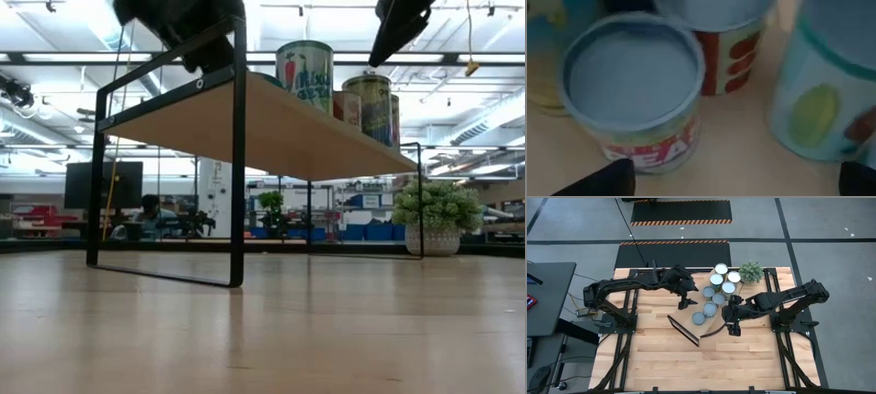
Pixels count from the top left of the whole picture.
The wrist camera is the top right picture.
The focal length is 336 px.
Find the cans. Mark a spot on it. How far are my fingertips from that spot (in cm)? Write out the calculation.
Where the fingertips would meet: at (744, 179), depth ≈ 11.0 cm
Cans: at (629, 87), depth ≈ 13.7 cm
Forward = object depth - fingertip depth = 13.7 - 11.0 = 2.7 cm
Right of the fingertips ≈ -4.5 cm
Down from the fingertips ≈ -3.3 cm
Straight-line distance = √(forward² + right² + down²) = √(2.7² + (-4.5)² + (-3.3)²) = 6.2 cm
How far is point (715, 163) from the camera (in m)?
0.18
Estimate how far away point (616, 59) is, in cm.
14.3
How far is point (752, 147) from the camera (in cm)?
18.4
